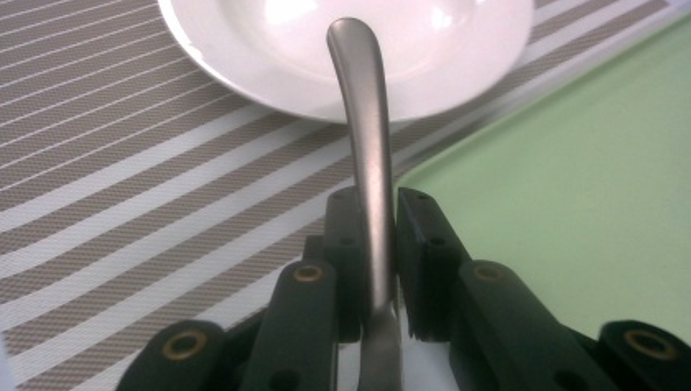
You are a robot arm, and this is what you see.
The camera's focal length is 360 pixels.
**What's the distance from my viewpoint to the metal utensil handle at column 367, row 147?**
10.0 centimetres.

**How much distance separates the camera from the spot at pixel column 509, row 224?**
18.2 centimetres.

**The metal utensil handle at column 367, row 147 to the spot at pixel column 509, row 224, how far?**
11.6 centimetres.

**depth of the spot at pixel column 499, row 13 relative to the spot at pixel column 431, row 334, how much more**
12.8 centimetres.

**Range to the spot at pixel column 83, row 84?**
19.8 centimetres.

**What's the distance from my viewpoint to the spot at pixel column 83, row 132?**
18.6 centimetres.

**Could you check which is nearer to the camera, the spot at pixel column 668, row 17 or the spot at pixel column 99, row 327?**
The spot at pixel column 99, row 327.

**distance the spot at pixel column 83, row 84 and the spot at pixel column 99, row 327**
13.6 centimetres.

